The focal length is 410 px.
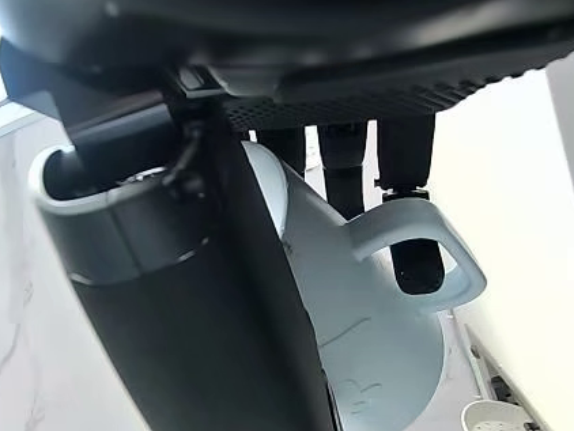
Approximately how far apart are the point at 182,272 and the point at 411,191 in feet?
0.330

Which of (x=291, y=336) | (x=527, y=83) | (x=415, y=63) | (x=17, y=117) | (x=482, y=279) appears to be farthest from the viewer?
(x=17, y=117)

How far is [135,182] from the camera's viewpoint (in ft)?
0.211

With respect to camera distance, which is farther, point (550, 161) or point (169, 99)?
point (550, 161)

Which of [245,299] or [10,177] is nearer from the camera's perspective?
[245,299]

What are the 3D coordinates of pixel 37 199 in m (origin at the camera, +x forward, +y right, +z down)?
(0.065, -0.040, -0.003)

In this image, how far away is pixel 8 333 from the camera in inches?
34.55

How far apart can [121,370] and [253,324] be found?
1.06 inches

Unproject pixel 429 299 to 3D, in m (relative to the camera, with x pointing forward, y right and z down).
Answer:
(0.128, 0.044, 0.026)

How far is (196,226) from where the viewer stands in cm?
6.8

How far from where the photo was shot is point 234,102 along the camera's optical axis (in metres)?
0.069

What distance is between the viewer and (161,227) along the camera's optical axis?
0.216ft

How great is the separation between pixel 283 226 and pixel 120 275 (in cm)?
4.7

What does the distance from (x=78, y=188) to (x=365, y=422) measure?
0.337ft

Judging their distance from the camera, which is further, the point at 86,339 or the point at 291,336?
the point at 86,339

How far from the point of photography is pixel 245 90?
0.207ft

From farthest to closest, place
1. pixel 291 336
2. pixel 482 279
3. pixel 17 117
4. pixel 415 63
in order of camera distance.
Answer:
1. pixel 17 117
2. pixel 482 279
3. pixel 291 336
4. pixel 415 63

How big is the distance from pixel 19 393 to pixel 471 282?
107.7 centimetres

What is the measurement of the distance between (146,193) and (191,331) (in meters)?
0.026

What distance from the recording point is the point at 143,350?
7.4 cm

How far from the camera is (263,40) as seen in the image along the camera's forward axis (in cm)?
5.6

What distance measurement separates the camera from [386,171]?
0.146 metres

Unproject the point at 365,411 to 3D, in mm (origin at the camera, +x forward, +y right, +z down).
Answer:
(121, 23, 58)
